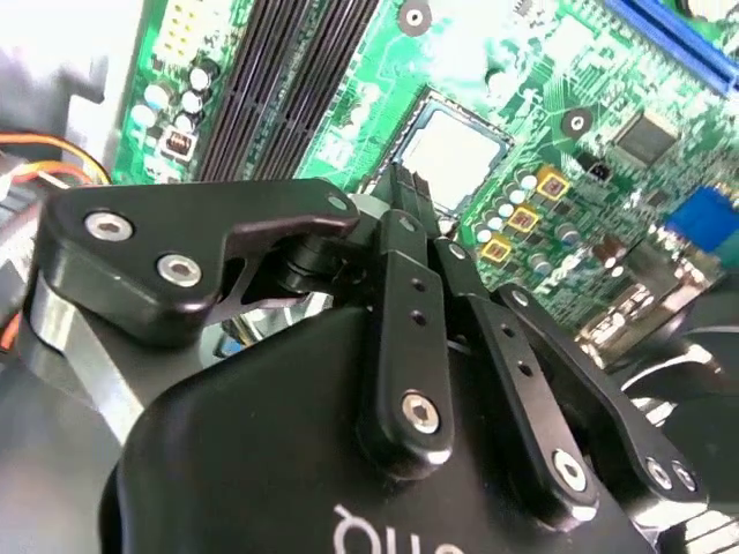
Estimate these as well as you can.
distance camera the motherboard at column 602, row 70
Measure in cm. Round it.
~17 centimeters
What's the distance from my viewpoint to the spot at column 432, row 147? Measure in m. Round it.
~0.18 meters
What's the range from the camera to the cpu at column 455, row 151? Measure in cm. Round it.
~18 centimeters
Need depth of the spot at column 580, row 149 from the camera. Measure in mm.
~186 millimeters
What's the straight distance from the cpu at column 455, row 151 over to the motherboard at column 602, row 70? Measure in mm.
~60 millimeters
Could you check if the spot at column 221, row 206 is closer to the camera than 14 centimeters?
Yes
